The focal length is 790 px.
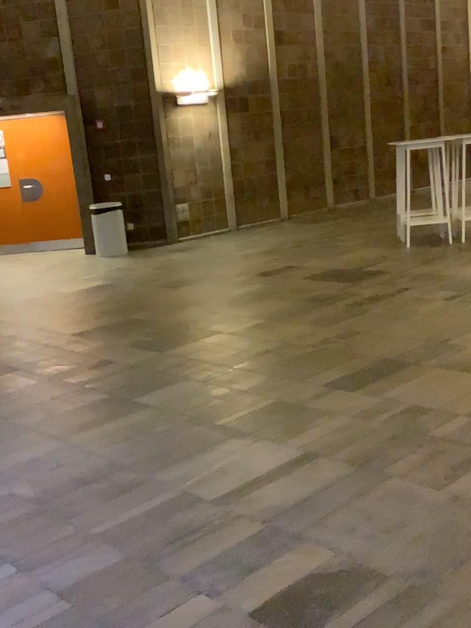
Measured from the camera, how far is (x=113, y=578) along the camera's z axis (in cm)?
266

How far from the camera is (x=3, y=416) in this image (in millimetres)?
4423

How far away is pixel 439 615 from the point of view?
2.32 metres

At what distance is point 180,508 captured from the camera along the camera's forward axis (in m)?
3.15

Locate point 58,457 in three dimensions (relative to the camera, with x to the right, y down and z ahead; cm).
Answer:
(-85, 69, 379)

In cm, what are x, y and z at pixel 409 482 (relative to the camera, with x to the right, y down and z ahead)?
(70, 68, 318)

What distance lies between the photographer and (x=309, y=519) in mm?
2959

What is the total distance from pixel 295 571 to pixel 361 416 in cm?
145

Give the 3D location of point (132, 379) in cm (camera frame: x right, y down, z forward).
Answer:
(-64, 41, 491)

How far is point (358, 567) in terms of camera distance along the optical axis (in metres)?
2.61

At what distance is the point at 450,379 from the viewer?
435 cm

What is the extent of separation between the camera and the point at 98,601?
254 cm

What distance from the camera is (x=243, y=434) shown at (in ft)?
12.7
